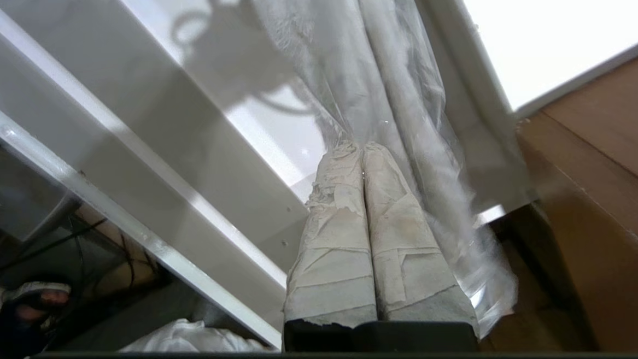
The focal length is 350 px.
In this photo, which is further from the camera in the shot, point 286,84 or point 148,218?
point 286,84

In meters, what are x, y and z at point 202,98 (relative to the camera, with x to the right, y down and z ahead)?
(-0.129, -0.090, 0.394)

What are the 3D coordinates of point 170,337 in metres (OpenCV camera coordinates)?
(-0.320, 0.339, 0.771)

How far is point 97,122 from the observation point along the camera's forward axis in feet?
0.926

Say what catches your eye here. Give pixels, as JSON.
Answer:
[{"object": "slippers", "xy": [361, 59]}]

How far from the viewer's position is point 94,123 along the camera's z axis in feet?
0.916

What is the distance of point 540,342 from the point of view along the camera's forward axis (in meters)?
0.596

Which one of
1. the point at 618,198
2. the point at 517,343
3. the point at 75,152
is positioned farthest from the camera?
the point at 517,343

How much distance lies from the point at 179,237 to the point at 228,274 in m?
0.051

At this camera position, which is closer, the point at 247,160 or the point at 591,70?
the point at 591,70

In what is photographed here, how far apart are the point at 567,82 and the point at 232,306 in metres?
0.284

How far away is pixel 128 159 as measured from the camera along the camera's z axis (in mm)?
292

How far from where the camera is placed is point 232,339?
0.769 metres

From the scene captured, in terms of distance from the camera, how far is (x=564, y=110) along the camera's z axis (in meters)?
0.209

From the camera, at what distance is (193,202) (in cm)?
32.7

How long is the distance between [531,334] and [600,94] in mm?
561

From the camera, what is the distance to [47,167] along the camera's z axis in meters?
0.240

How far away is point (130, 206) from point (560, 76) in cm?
30.8
